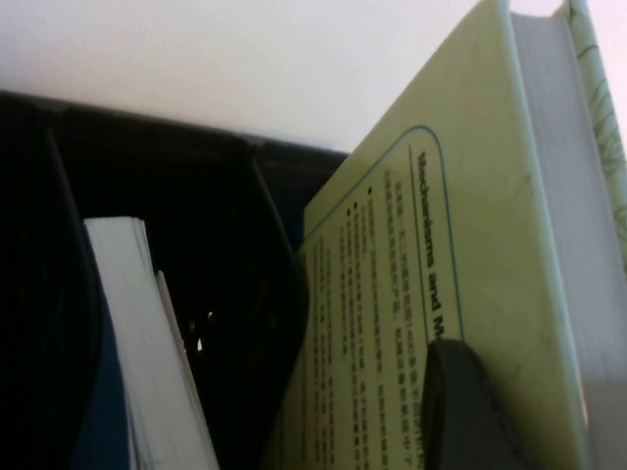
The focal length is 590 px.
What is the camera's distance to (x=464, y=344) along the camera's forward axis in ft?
0.371

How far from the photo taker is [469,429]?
8.1cm

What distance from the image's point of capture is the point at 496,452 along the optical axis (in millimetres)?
75

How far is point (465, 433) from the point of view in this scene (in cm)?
8.0

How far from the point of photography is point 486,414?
0.085 m

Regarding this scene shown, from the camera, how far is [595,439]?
0.289ft

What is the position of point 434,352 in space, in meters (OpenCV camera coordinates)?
(0.023, 0.020, 0.109)

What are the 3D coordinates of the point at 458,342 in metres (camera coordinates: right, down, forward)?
(0.029, 0.019, 0.115)

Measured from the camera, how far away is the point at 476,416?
0.276ft

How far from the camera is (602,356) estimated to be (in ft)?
0.308

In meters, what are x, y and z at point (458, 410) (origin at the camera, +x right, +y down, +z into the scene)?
(0.021, 0.024, 0.085)

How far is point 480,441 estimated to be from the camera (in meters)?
0.078
